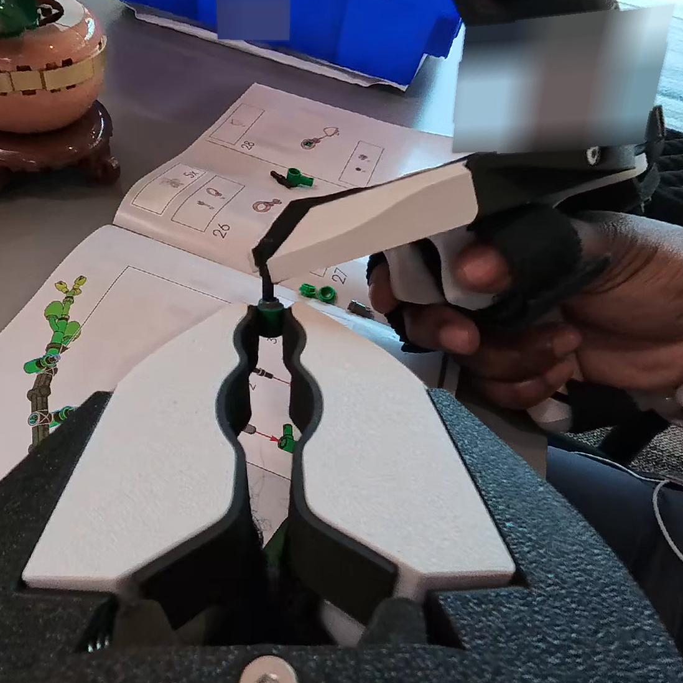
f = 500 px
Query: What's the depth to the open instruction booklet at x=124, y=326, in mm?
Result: 196
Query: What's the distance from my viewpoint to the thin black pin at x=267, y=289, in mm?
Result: 130
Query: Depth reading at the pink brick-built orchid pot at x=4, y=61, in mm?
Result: 183
